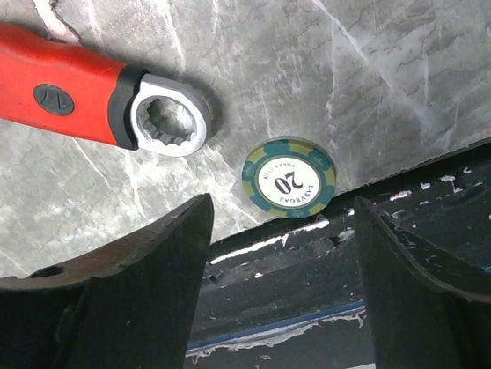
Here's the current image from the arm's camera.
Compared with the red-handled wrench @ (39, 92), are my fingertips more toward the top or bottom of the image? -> bottom
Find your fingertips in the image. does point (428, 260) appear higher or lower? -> lower
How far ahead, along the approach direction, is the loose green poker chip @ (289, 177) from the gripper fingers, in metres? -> 0.016 m
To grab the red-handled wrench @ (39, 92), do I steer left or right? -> left
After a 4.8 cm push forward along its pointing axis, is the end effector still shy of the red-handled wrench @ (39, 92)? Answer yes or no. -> no
